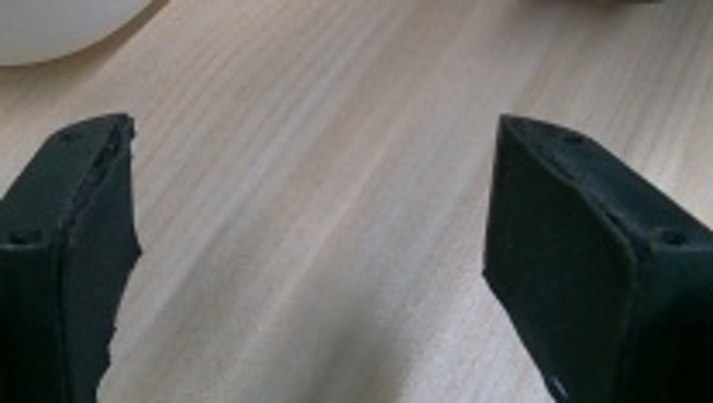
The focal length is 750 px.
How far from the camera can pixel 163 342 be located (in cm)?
11.8

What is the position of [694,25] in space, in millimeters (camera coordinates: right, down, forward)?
(74, -40, 175)

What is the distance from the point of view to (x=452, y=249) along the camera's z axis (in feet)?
0.45

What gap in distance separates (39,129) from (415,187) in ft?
0.23

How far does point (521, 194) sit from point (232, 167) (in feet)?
0.21

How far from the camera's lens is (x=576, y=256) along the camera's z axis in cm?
7.1

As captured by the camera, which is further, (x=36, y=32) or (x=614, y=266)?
(x=36, y=32)

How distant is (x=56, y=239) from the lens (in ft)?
0.22

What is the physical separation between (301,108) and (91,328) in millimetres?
74

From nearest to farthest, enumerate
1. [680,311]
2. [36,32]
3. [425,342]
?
[680,311], [36,32], [425,342]

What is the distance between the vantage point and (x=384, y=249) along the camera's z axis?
13.4 cm

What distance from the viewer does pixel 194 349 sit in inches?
4.67

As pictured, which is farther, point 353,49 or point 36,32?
point 353,49

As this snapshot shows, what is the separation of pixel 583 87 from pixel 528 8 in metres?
0.02

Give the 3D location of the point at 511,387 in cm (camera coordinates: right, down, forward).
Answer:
(2.5, 3.0, 13.0)

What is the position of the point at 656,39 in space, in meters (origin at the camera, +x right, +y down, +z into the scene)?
(0.064, -0.036, 0.170)

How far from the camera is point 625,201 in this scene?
0.225ft

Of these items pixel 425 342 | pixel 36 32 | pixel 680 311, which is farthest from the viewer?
pixel 425 342

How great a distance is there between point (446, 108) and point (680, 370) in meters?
0.09

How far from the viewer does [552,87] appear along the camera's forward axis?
15.8 centimetres

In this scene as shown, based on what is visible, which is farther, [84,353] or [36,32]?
[36,32]

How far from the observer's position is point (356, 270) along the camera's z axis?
131 mm

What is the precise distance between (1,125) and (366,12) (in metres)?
0.07
